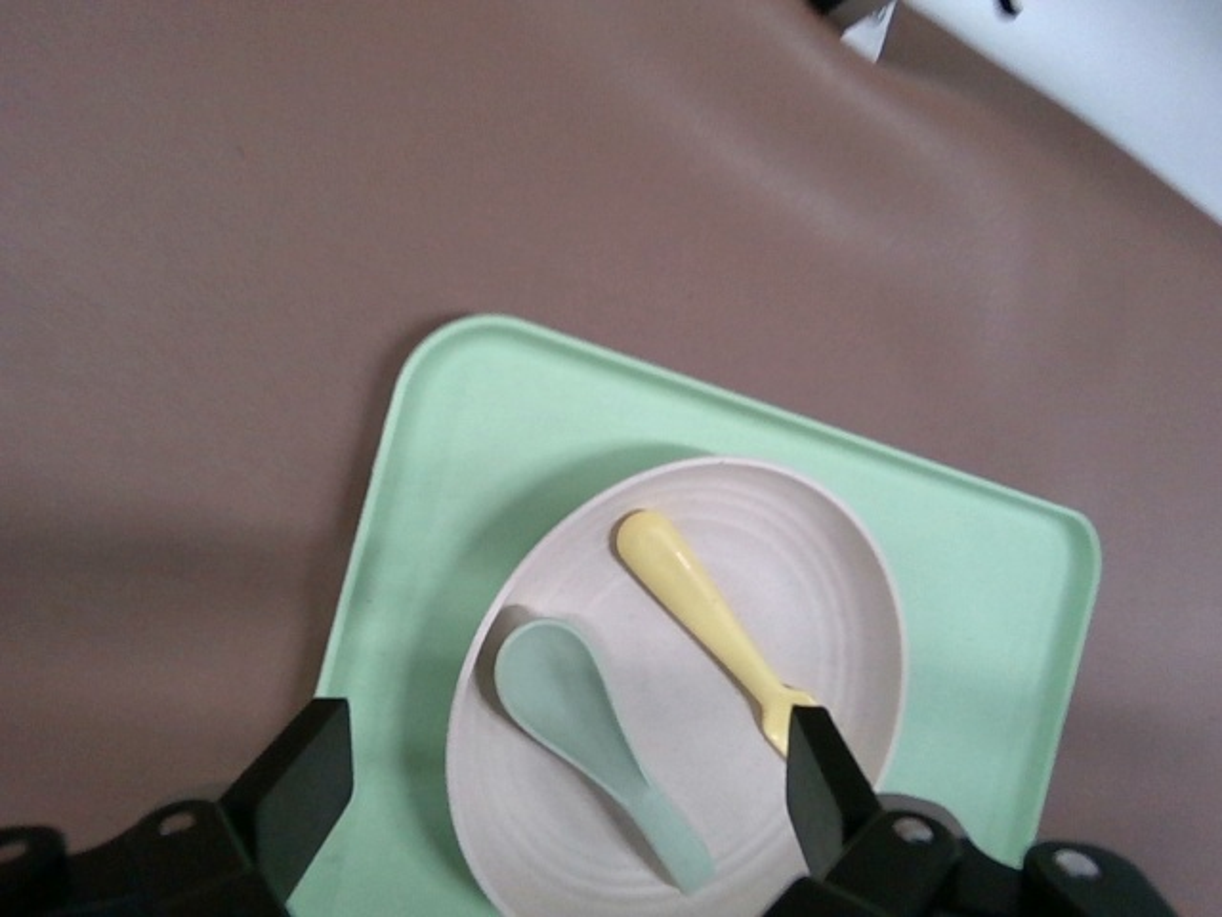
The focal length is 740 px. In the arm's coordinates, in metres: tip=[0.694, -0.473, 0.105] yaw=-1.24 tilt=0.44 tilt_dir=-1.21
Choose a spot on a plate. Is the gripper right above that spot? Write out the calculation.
Plate: at (548, 845)
Where the gripper would land: (476, 642)
Gap right in the picture ≈ 0.025 m
Gap up in the picture ≈ -0.078 m
Picture right, in the arm's axes = (cos(yaw), sin(yaw)) = (cos(-1.24), sin(-1.24)) = (0.325, -0.946)
Picture up, in the arm's axes = (-sin(yaw), cos(yaw)) = (0.946, 0.325)
Move = gap right * picture right + gap up * picture up = 0.025 * (0.325, -0.946) + (-0.078) * (0.946, 0.325) = (-0.066, -0.049) m
Target = tip + move = (0.694, -0.473) + (-0.066, -0.049) = (0.628, -0.522) m
Distance to move = sqrt((-0.066)^2 + (-0.049)^2) = 0.082 m
Lined up (within 0.02 m)? 0.082 >= 0.02, so no
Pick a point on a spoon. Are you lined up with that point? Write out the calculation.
Spoon: at (548, 679)
Where the gripper would land: (476, 642)
Gap right in the picture ≈ 0.024 m
Gap up in the picture ≈ -0.016 m
Picture right, in the arm's axes = (cos(yaw), sin(yaw)) = (cos(-1.24), sin(-1.24)) = (0.325, -0.946)
Picture up, in the arm's axes = (-sin(yaw), cos(yaw)) = (0.946, 0.325)
Move = gap right * picture right + gap up * picture up = 0.024 * (0.325, -0.946) + (-0.016) * (0.946, 0.325) = (-0.007, -0.028) m
Target = tip + move = (0.694, -0.473) + (-0.007, -0.028) = (0.687, -0.501) m
Distance to move = sqrt((-0.007)^2 + (-0.028)^2) = 0.029 m
Lined up (within 0.02 m)? 0.029 >= 0.02, so no
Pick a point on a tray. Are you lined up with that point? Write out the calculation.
Tray: at (516, 419)
Where the gripper would land: (476, 642)
Gap right in the picture ≈ 0.022 m
Gap up in the picture ≈ 0.072 m
Picture right, in the arm's axes = (cos(yaw), sin(yaw)) = (cos(-1.24), sin(-1.24)) = (0.325, -0.946)
Picture up, in the arm's axes = (-sin(yaw), cos(yaw)) = (0.946, 0.325)
Move = gap right * picture right + gap up * picture up = 0.022 * (0.325, -0.946) + 0.072 * (0.946, 0.325) = (0.075, 0.003) m
Target = tip + move = (0.694, -0.473) + (0.075, 0.003) = (0.769, -0.470) m
Distance to move = sqrt(0.075^2 + 0.003^2) = 0.075 m
Lined up (within 0.02 m)? 0.075 >= 0.02, so no
